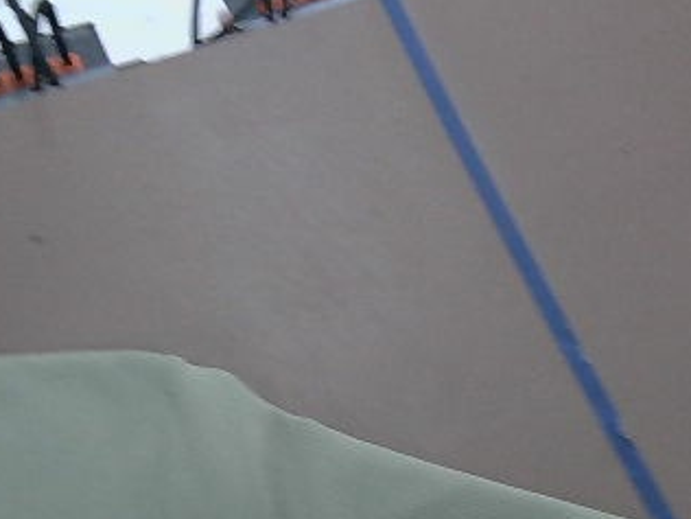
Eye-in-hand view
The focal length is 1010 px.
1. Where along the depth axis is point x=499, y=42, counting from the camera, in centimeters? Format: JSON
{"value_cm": 55.1}
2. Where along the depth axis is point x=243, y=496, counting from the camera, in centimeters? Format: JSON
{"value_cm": 42.5}
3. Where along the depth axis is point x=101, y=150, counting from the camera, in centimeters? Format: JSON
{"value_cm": 50.8}
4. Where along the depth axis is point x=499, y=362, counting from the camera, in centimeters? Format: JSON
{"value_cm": 46.4}
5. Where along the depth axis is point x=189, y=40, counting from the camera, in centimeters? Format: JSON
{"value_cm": 67.5}
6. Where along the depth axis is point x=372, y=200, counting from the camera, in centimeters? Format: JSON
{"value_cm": 50.1}
